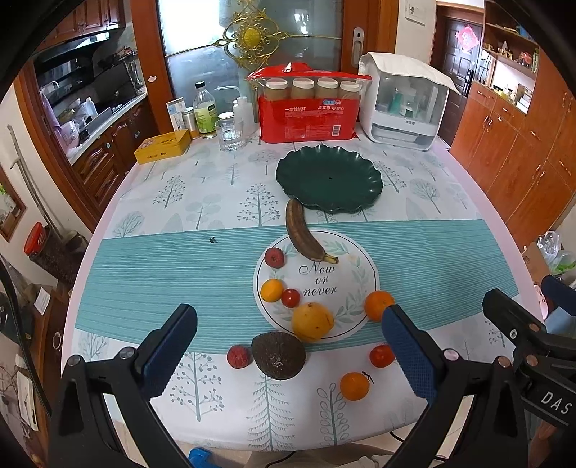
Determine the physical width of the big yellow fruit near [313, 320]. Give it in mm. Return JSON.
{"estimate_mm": 52}
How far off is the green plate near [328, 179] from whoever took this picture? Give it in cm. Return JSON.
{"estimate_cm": 48.6}
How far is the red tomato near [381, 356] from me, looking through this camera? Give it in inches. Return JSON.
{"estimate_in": 9.7}
